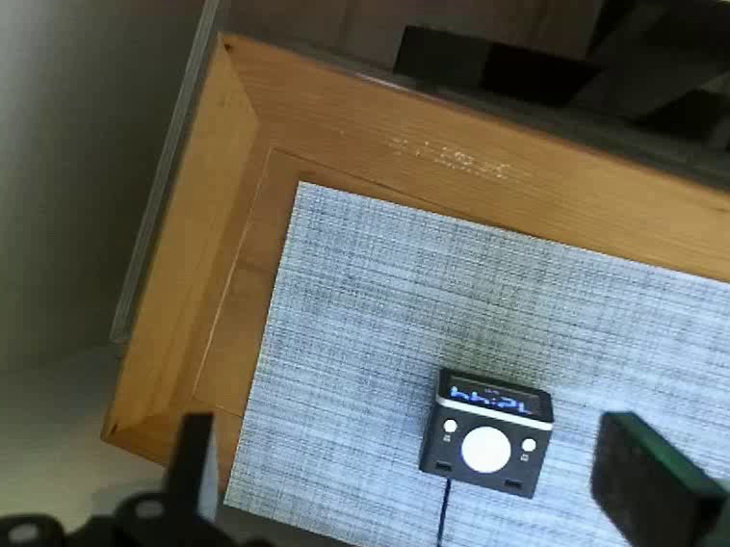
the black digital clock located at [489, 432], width 9.5cm.
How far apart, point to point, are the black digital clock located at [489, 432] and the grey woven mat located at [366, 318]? 15.4cm.
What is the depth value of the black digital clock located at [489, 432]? 58.3cm.
